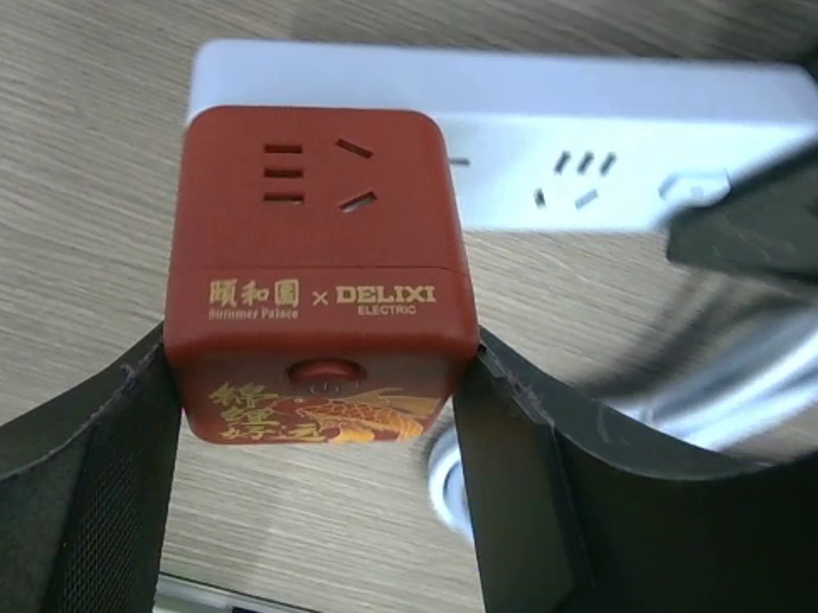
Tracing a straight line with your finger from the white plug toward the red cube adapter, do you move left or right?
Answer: Left.
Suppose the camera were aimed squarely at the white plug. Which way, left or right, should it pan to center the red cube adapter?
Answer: Left.
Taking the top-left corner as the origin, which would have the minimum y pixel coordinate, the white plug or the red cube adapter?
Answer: The white plug.
